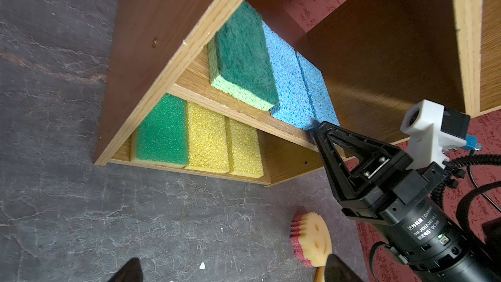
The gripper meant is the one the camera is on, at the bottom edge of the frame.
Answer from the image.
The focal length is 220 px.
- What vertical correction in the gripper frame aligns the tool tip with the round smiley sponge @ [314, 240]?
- Go 28 cm down.
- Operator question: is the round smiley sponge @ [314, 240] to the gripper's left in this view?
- no
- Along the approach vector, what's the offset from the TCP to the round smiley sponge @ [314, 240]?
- That'd be 25 cm.
